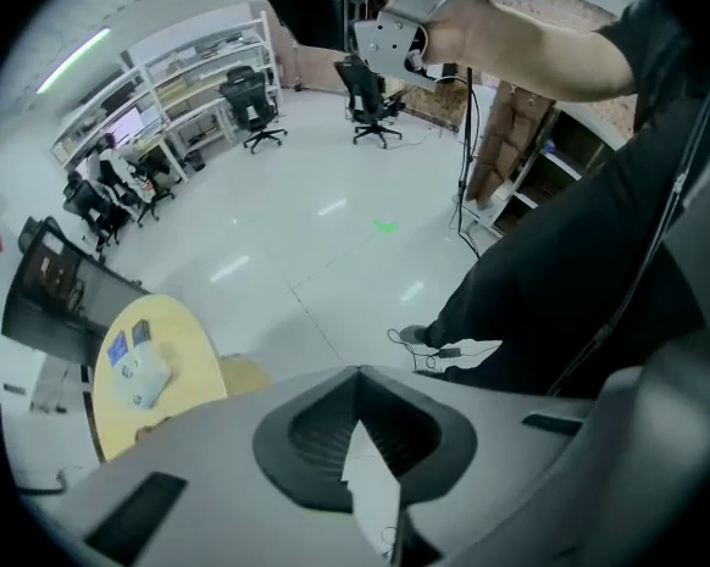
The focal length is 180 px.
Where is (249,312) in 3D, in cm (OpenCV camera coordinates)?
(-131.9, 37.7, 214.1)

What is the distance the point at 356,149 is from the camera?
11.846 ft

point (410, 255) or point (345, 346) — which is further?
point (410, 255)

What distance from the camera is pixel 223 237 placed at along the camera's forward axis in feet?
8.641

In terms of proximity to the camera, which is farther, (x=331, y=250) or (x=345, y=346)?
(x=331, y=250)

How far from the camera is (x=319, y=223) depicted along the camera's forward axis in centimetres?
267.3

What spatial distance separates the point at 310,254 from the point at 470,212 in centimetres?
269.1

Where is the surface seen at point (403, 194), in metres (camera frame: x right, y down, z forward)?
(0.841, -1.563, 2.950)

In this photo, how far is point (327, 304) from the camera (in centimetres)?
216.0

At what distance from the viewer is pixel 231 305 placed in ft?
7.150

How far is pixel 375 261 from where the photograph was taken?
7.864ft

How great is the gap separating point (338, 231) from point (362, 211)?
1.789ft

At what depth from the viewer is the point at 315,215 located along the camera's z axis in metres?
2.749

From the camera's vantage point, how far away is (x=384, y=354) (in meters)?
1.945

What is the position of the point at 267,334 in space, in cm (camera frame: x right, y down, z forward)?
(-102.2, 60.8, 203.7)

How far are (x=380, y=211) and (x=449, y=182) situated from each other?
1.815 m

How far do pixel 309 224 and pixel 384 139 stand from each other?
3.076 m

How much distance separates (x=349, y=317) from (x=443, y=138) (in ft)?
18.327

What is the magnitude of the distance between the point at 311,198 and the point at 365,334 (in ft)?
7.810

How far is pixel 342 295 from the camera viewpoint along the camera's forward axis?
220.4 cm
